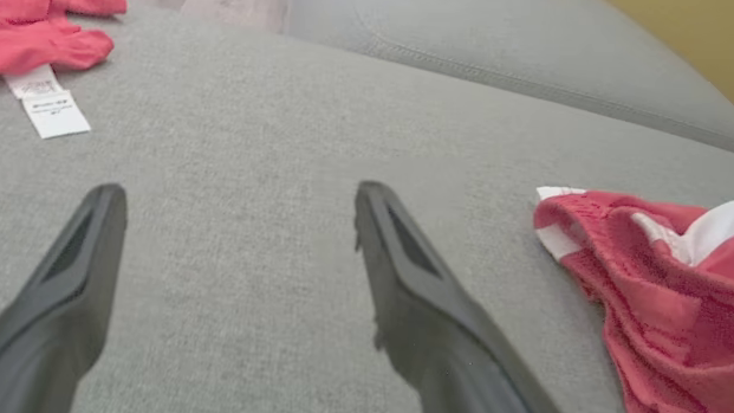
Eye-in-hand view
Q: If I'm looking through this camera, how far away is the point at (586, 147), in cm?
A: 44.6 cm
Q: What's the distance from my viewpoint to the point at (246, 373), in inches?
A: 8.1 in
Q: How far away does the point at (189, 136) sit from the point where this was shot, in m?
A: 0.292 m
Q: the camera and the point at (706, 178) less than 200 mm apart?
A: no
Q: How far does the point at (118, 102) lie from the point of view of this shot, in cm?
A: 29.5 cm
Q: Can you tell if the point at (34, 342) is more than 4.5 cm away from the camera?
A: yes
